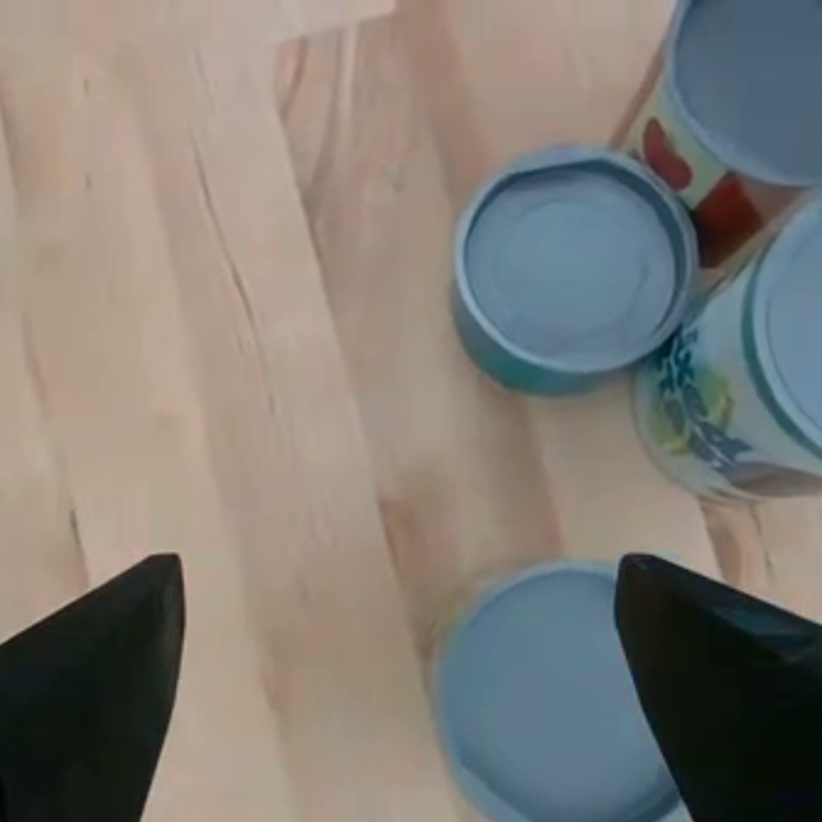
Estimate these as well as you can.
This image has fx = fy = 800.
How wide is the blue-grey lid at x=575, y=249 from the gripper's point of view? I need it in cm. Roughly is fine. roughly 6cm
